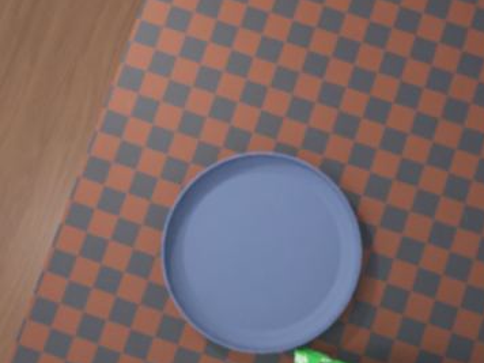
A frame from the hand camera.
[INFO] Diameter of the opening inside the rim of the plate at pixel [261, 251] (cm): 16 centimeters
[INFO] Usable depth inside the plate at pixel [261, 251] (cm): 1 centimeter
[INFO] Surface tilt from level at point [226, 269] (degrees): 0 degrees
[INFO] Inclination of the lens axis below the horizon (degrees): 79 degrees
